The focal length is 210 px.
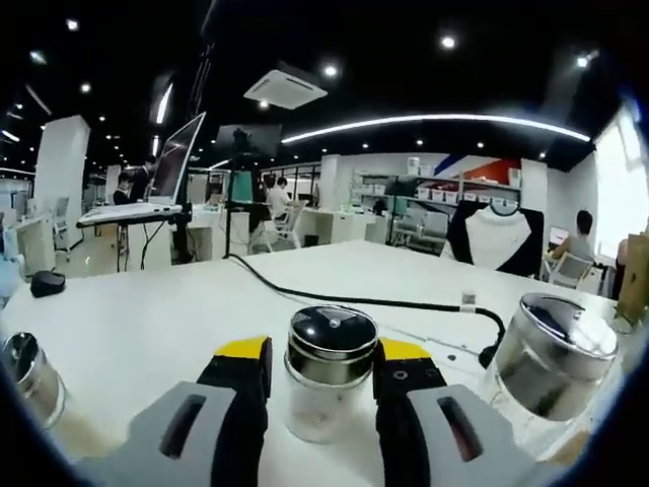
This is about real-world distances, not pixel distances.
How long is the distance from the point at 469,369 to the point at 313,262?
42.1 cm

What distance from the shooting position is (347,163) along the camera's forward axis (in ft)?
17.656

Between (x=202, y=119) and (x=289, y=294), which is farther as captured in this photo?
(x=202, y=119)

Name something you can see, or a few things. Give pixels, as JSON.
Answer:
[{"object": "black cable", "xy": [406, 302]}]

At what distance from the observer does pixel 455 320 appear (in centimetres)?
26.4

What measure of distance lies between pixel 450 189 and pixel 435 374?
4.899 m

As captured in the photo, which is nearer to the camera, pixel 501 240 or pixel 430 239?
pixel 501 240

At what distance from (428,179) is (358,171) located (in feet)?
5.846

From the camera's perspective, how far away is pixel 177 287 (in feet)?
0.945

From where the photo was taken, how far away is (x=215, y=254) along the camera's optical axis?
174.6 cm

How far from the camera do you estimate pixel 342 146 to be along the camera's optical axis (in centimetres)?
511.3

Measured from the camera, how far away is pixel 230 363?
0.231 ft

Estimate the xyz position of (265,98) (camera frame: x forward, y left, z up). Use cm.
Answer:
(263.6, 86.9, 219.7)

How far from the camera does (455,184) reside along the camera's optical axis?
3.856 m

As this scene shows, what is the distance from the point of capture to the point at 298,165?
17.635 feet

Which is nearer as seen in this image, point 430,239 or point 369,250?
point 369,250

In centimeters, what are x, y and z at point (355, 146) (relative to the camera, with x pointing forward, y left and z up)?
(507.1, -84.5, 248.9)

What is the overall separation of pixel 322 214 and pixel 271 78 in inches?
87.78
